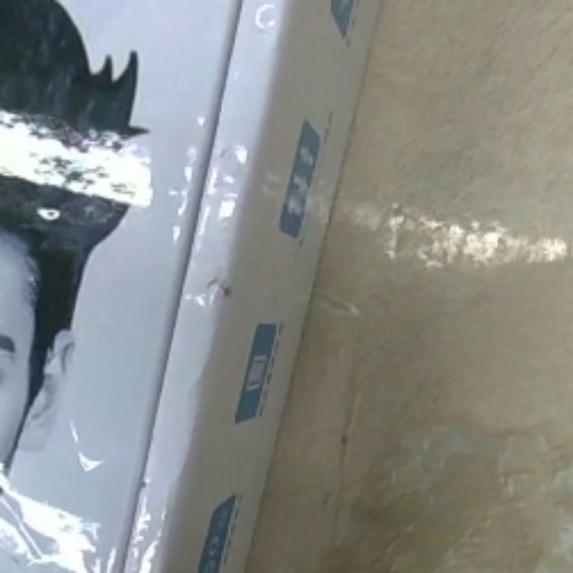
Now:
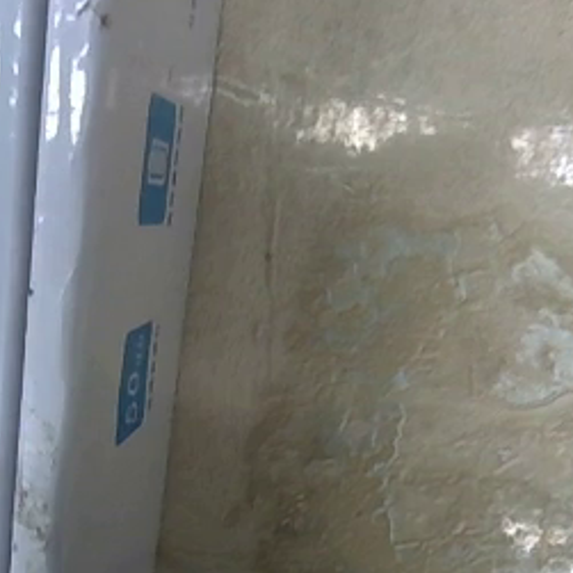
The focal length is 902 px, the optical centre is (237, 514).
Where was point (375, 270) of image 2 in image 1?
[435, 462]
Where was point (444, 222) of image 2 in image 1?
[498, 429]
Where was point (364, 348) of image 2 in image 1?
[419, 526]
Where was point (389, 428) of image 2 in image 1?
out of view
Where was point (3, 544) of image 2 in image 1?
out of view
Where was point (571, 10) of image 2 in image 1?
out of view
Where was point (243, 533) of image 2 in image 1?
out of view
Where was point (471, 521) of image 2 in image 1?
out of view
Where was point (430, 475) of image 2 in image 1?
out of view
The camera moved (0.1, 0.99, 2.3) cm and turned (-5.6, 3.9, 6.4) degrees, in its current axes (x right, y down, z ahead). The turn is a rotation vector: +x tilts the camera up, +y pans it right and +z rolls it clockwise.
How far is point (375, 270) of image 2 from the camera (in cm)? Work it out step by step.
Match in image 1: (435, 462)
Lens distortion: small
Corrected for the turn = (435, 462) rotated by (5.6, -3.9, -6.4) degrees = (362, 356)
Disparity in y = 356 − 270 = 86 px
Pixels from centre = 356 − 514 = -158 px
Depth = (focal length × move down − pixels from centre × move ahead) / disparity = (902 × 0.99 − (-158) × 2.3) / 86 = (892.98 − (-363.4)) / 86 = 1256.38 / 86 = 14.6 cm
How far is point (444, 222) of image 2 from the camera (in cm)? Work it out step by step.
Match in image 1: (498, 429)
Lens distortion: small
Corrected for the turn = (498, 429) rotated by (5.6, -3.9, -6.4) degrees = (420, 316)
Disparity in y = 316 − 222 = 94 px
Pixels from centre = 316 − 514 = -198 px
Depth = (focal length × move down − pixels from centre × move ahead) / disparity = (902 × 0.99 − (-198) × 2.3) / 94 = (892.98 − (-455.4)) / 94 = 1348.38 / 94 = 14.3 cm
